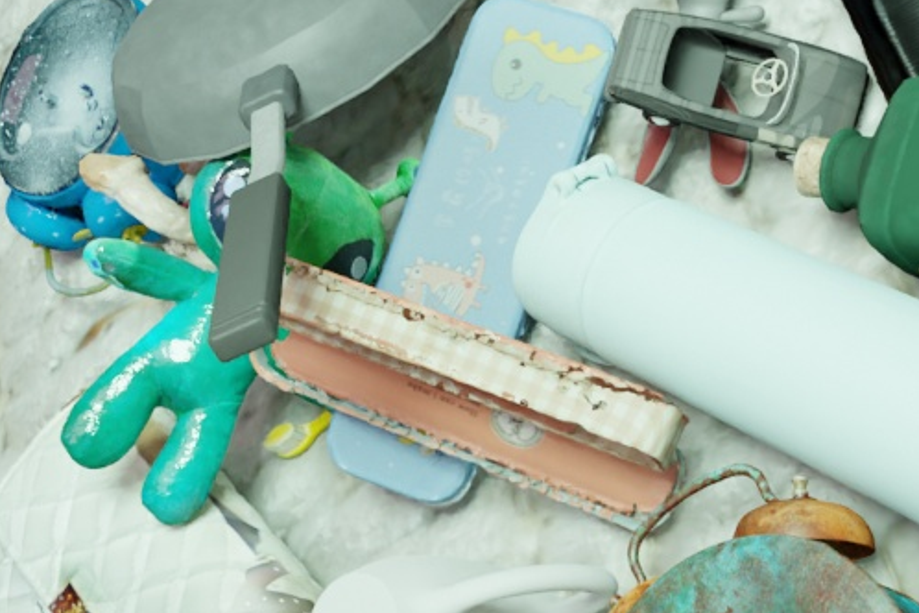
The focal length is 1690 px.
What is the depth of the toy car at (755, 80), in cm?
61.6
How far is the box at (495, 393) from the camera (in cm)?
63.8
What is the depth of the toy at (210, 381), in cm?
72.0
